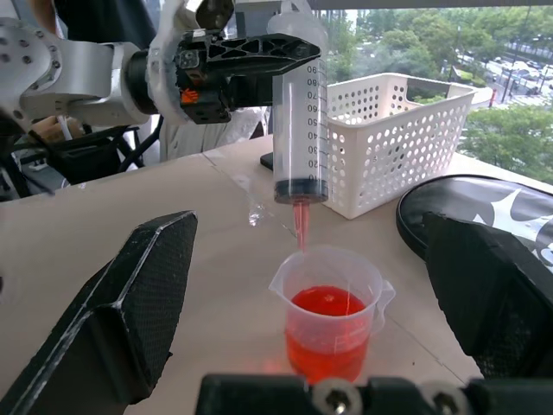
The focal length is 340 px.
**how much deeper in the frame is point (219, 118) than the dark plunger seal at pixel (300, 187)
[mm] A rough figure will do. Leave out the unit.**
39

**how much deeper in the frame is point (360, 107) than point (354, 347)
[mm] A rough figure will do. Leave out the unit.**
309

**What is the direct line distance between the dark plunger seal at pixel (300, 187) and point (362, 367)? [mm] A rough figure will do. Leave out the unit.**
154

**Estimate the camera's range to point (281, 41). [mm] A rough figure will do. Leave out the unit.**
204

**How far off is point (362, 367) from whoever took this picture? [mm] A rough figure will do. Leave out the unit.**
259

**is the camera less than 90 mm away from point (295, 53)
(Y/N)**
N

